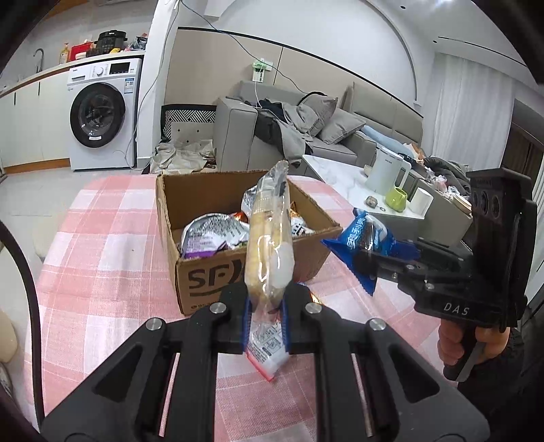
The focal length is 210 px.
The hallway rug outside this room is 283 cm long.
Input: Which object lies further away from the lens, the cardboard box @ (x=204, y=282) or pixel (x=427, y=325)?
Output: Pixel (x=427, y=325).
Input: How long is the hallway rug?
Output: 283 cm
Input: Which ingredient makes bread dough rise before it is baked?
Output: Yeast
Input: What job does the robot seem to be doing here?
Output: Packing or unpacking snack packets
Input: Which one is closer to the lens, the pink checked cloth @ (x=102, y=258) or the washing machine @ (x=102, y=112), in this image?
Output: The pink checked cloth.
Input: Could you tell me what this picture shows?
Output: Black grippers work over a pink checked cloth with an open box of shiny packets, in a bright room with a sofa and a washing machine.
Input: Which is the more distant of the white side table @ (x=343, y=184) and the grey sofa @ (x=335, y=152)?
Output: The grey sofa.
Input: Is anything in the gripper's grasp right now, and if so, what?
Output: A shiny, crinkled packet is held between the dark jaws in the middle of the view.
